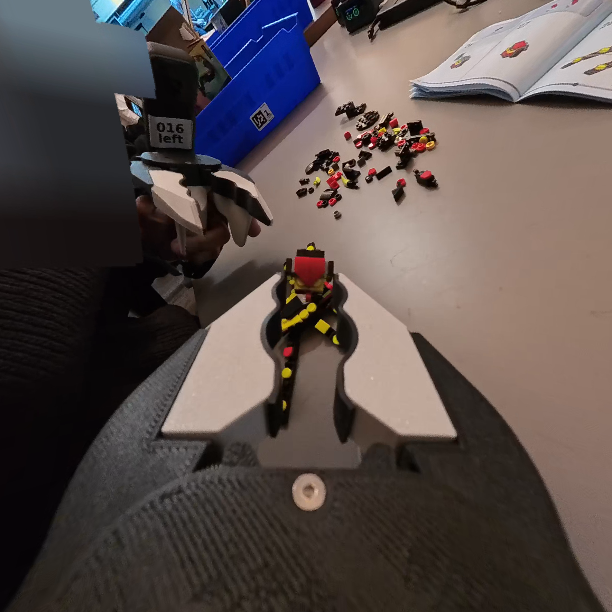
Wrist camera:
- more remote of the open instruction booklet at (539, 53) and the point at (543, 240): the open instruction booklet at (539, 53)
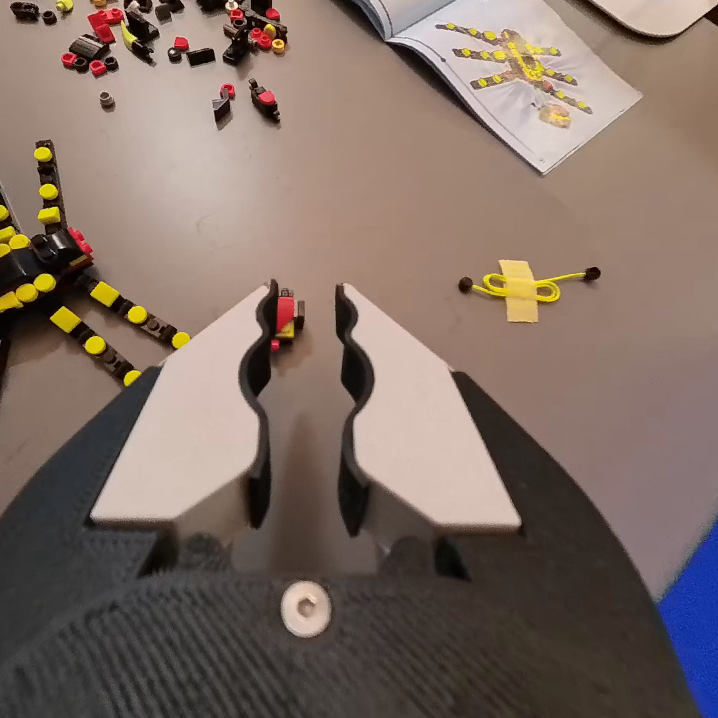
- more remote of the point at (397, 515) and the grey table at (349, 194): the grey table at (349, 194)
